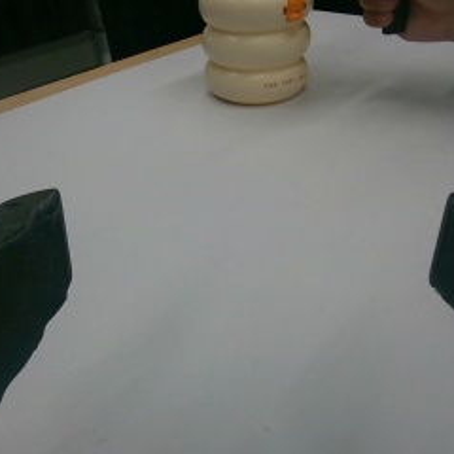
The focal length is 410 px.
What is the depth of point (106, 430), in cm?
15.9
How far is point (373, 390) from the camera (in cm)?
16.5
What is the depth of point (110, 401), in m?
0.168
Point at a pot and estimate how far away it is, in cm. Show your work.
Pixel: (256, 57)
Endpoints: (207, 52), (303, 52)
Span in pixels = 303 - 207 = 96 px
True span ≈ 8.8 cm
Depth = focal length · true span / span in pixels = 410 · 8.8 / 96 = 37.6 cm
